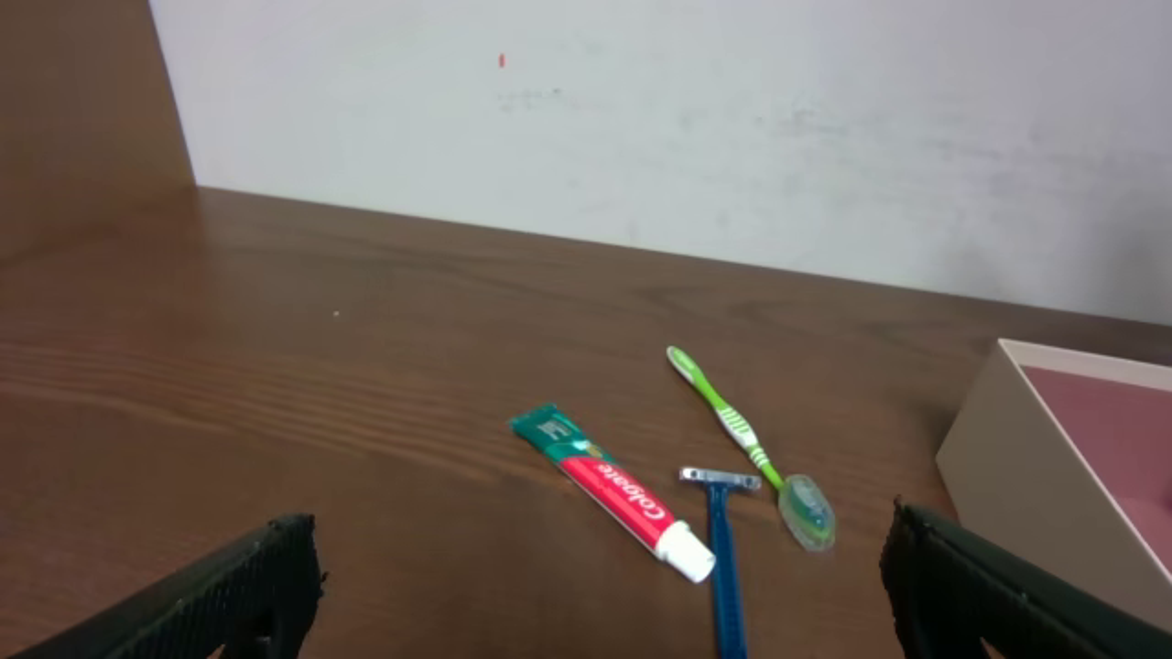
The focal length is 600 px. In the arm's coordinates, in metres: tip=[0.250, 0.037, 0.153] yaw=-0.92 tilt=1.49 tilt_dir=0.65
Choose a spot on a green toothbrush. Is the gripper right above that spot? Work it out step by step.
Green toothbrush: pixel (808, 513)
Going straight down, the gripper lands: below the image
Error right in the image ≈ 0.131 m
Error up in the image ≈ 0.153 m
Image right, in the arm's axes = (cos(yaw), sin(yaw)) = (cos(-0.92), sin(-0.92)) = (0.606, -0.796)
Image up, in the arm's axes = (-sin(yaw), cos(yaw)) = (0.796, 0.606)
Move = error right × image right + error up × image up = 0.131 × (0.606, -0.796) + 0.153 × (0.796, 0.606) = (0.201, -0.012) m
Target = tip + move = (0.250, 0.037) + (0.201, -0.012) = (0.451, 0.025) m
Distance to move = √(0.201² + (-0.012)²) = 0.201 m
Lined up (within 0.02 m)? 0.201 ≥ 0.02, so no
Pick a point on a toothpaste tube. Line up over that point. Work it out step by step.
Toothpaste tube: pixel (542, 427)
Going straight down, the gripper lands: below the image
Error right in the image ≈ -0.012 m
Error up in the image ≈ 0.209 m
Image right, in the arm's axes = (cos(yaw), sin(yaw)) = (cos(-0.92), sin(-0.92)) = (0.606, -0.796)
Image up, in the arm's axes = (-sin(yaw), cos(yaw)) = (0.796, 0.606)
Move = error right × image right + error up × image up = -0.012 × (0.606, -0.796) + 0.209 × (0.796, 0.606) = (0.159, 0.136) m
Target = tip + move = (0.250, 0.037) + (0.159, 0.136) = (0.409, 0.173) m
Distance to move = √(0.159² + 0.136²) = 0.209 m
Lined up before moving (within 0.02 m)? 0.209 ≥ 0.02, so no
